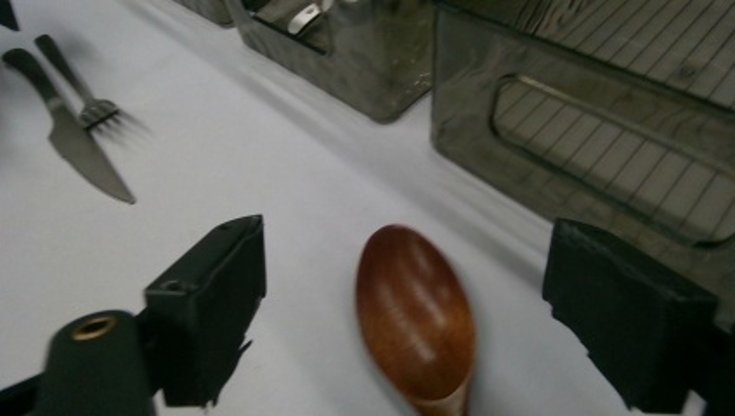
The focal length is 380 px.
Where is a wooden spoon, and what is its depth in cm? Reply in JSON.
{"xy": [415, 316], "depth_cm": 13.3}
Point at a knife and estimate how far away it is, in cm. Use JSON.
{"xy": [75, 144], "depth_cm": 23.4}
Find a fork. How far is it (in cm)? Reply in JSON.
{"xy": [101, 110], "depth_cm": 25.1}
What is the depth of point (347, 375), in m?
0.14
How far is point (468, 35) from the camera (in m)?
0.13
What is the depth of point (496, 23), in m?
0.12
